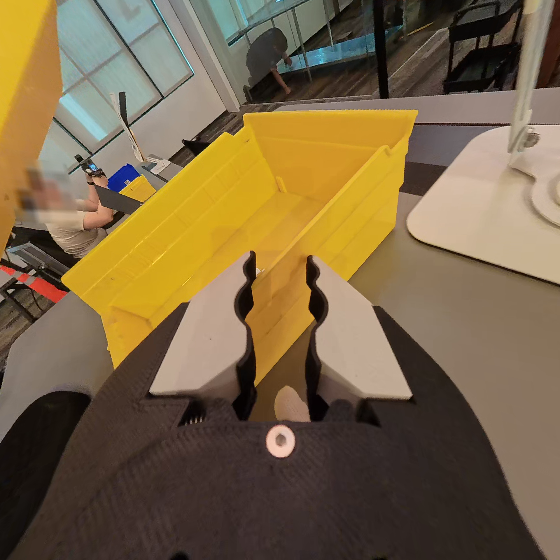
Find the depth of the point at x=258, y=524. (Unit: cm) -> ~3.9 cm
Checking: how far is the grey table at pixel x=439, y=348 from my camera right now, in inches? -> ~6.5 in
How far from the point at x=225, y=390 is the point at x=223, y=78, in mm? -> ~5459 mm
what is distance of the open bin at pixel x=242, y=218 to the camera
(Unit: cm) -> ~34.0 cm
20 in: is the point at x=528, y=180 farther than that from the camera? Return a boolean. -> False
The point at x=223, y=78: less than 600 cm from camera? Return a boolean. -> True
